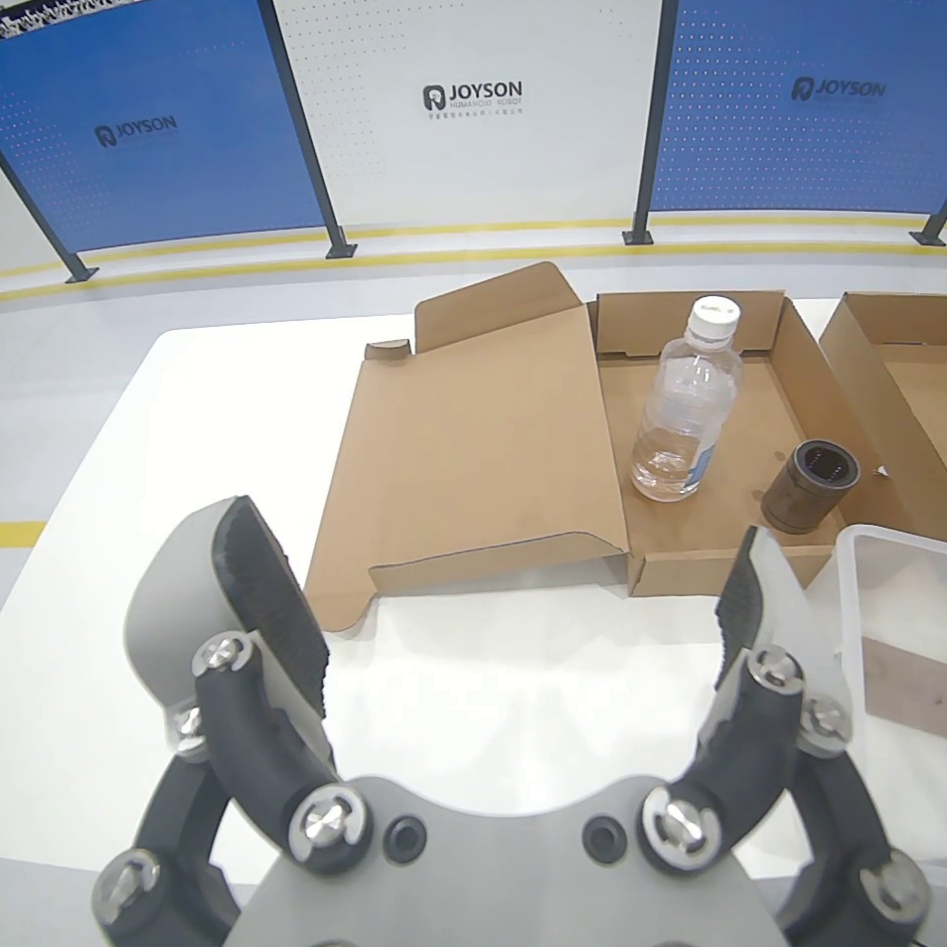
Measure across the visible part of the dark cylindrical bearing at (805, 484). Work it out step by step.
Real span ≈ 5.1 cm
Edges: (784, 465), (832, 509)
Span in pixels = √((832 − 784)² + (509 − 465)²) = 65 px
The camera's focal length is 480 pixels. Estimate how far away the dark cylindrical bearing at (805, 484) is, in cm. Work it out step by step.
Depth = focal length × real span ÷ span in pixels = 480 × 5.1 ÷ 65 = 37.7 cm
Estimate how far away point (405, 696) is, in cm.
35.5
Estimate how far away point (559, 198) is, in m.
2.206
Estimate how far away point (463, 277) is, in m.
2.109
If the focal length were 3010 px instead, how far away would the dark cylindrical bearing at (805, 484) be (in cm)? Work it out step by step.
Depth = focal length × real span ÷ span in pixels = 3010 × 5.1 ÷ 65 = 236.2 cm
